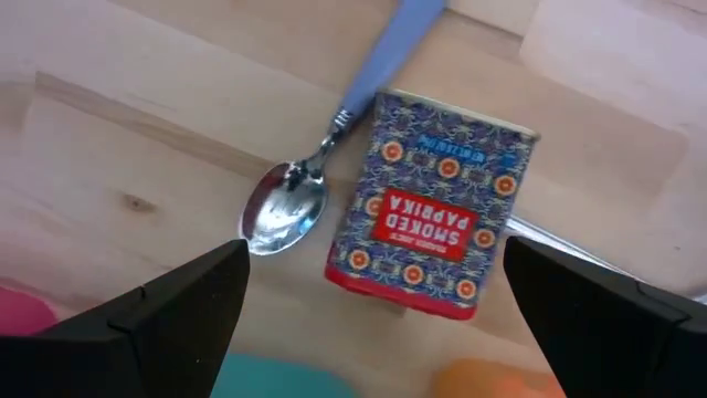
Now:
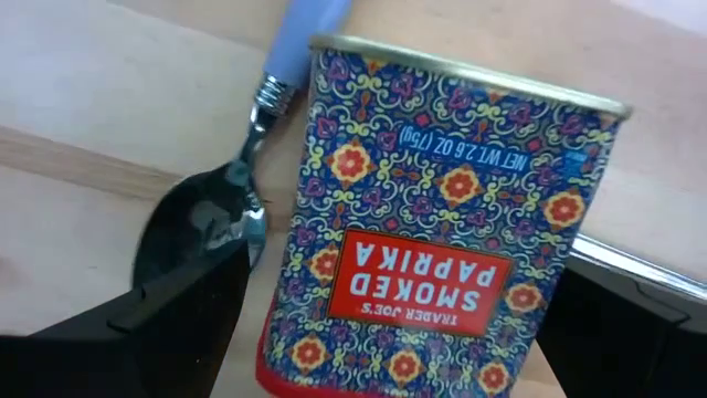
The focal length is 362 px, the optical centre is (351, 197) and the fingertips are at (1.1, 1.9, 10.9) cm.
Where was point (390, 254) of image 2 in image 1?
[409, 204]
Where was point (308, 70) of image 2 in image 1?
[371, 104]
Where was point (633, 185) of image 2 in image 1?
[556, 188]
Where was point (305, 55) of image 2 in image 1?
[367, 98]
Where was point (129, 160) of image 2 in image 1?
[248, 152]
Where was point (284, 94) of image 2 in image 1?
[350, 119]
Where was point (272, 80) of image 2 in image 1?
[344, 111]
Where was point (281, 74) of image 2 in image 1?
[350, 108]
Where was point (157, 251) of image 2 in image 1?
[258, 207]
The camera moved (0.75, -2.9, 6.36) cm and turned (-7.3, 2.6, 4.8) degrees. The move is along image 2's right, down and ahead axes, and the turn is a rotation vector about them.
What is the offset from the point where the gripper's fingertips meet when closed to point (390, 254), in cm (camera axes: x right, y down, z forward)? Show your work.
Match in image 1: (409, 204)
Lens distortion: small
With the camera's turn undone = (409, 204) rotated by (7.3, -2.6, -4.8) degrees = (391, 154)
Disparity in y = 154 - 254 = -100 px
Pixels from centre = 154 - 197 = -43 px
Depth = (focal length × move down - pixels from centre × move ahead) / disparity = (362 × (-2.9) - (-43) × 6.36) / (-100) = (-1049.8 - (-273.48)) / (-100) = -776.32 / (-100) = 7.8 cm
Right of the camera = (x - centre x) × depth / focal length = (390 - 351) × 7.8 / 362 = 0.8 cm
Down from the camera = (y - centre y) × depth / focal length = (254 - 197) × 7.8 / 362 = 1.2 cm
Offset = (right, down, depth) - fingertips = (0.8, 1.2, 7.8) - (1.1, 1.9, 10.9) = (-0.3, -0.7, -3.1) cm
Between the fingers? maybe
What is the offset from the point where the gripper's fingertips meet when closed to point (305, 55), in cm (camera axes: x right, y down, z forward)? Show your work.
Match in image 1: (367, 98)
Lens distortion: small
With the camera's turn undone = (367, 98) rotated by (7.3, -2.6, -4.8) degrees = (340, 46)
Disparity in x = 340 - 305 = 35 px
Pixels from centre = 340 - 351 = -11 px
Depth = (focal length × move right - pixels from centre × move ahead) / disparity = (362 × 0.75 - (-11) × 6.36) / 35 = (271.5 - (-69.96)) / 35 = 341.46 / 35 = 9.8 cm
Right of the camera = (x - centre x) × depth / focal length = (305 - 351) × 9.8 / 362 = -1.2 cm
Down from the camera = (y - centre y) × depth / focal length = (55 - 197) × 9.8 / 362 = -3.8 cm
Offset = (right, down, depth) - fingertips = (-1.2, -3.8, 9.8) - (1.1, 1.9, 10.9) = (-2.3, -5.7, -1.1) cm
Between the fingers? no
